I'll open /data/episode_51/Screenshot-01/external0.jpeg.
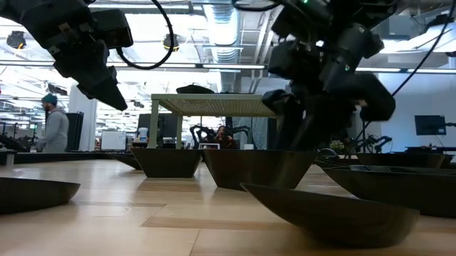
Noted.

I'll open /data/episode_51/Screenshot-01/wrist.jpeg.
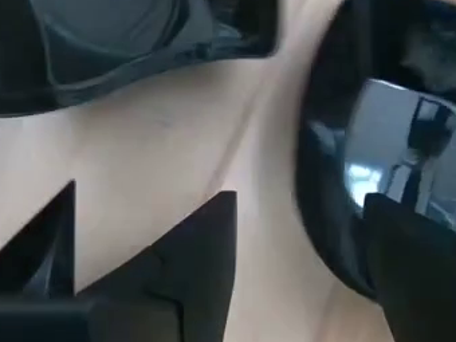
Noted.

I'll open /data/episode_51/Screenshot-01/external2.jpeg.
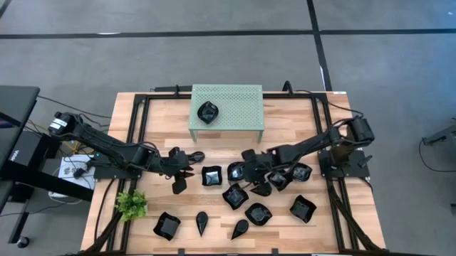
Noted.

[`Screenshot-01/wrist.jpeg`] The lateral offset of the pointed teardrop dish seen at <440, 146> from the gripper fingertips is 4.4 centimeters right.
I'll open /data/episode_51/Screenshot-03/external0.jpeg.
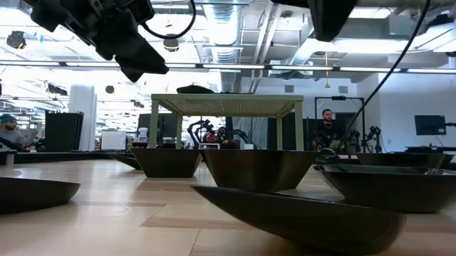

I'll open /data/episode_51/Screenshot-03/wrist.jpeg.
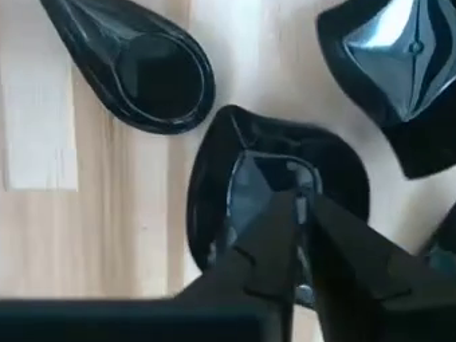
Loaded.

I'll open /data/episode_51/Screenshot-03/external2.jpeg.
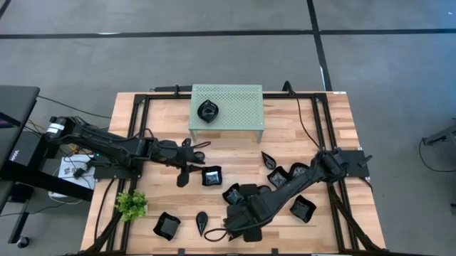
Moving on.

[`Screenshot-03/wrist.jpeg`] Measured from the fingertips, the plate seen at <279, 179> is 8.2 centimeters away.
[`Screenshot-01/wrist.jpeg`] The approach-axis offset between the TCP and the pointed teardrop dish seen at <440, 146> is 2.8 centimeters.
